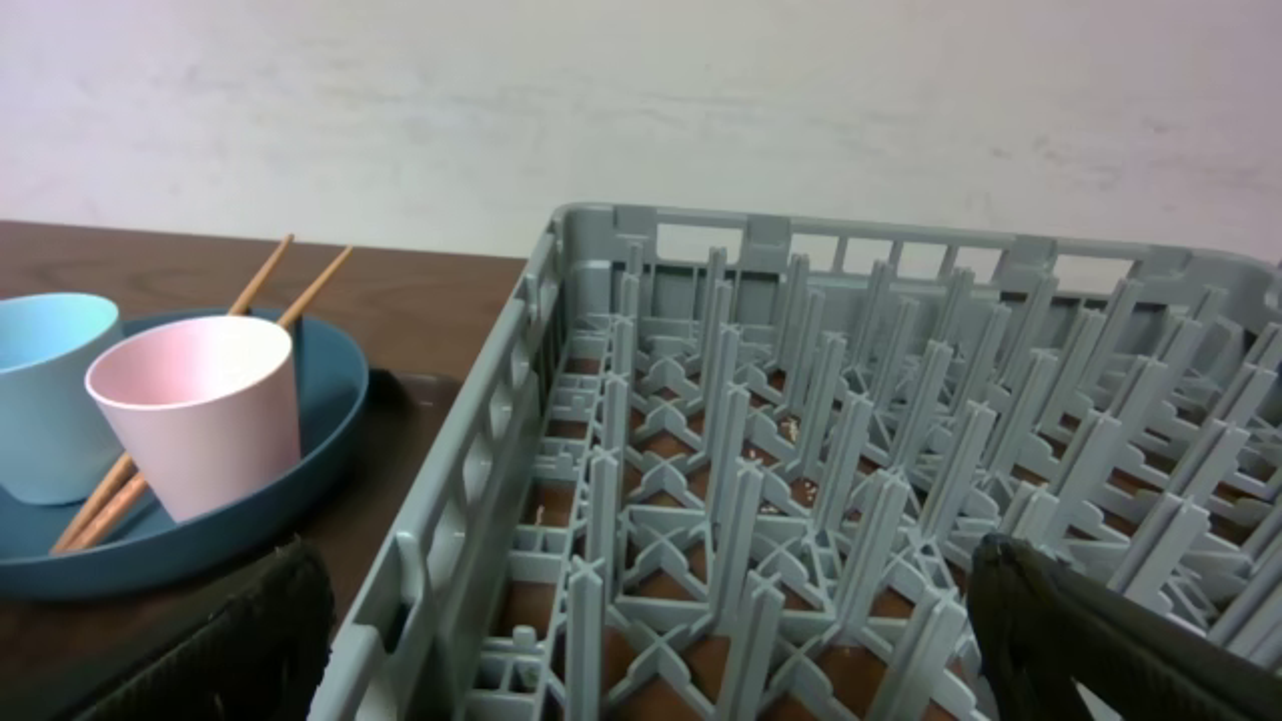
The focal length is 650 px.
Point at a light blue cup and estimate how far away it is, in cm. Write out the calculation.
Position in the image: (61, 327)
Edges: (61, 293), (61, 503)
Span in pixels = 503 - 293 = 210 px
True span: about 10.2 cm
Depth = focal length * true span / span in pixels = 650 * 10.2 / 210 = 31.6 cm
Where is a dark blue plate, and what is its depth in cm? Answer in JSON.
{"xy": [153, 551], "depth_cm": 24.9}
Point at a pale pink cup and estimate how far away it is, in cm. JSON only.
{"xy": [189, 383], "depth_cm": 30.2}
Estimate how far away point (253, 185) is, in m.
0.596
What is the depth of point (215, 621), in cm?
7.3
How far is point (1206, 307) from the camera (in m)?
0.452
